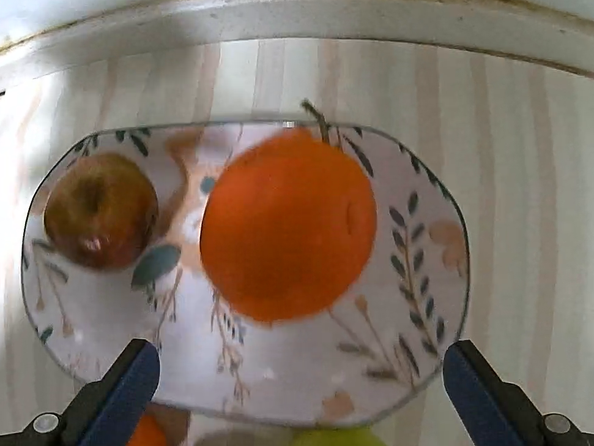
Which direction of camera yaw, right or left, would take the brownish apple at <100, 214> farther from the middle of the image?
Right
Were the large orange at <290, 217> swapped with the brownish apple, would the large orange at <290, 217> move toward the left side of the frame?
Yes
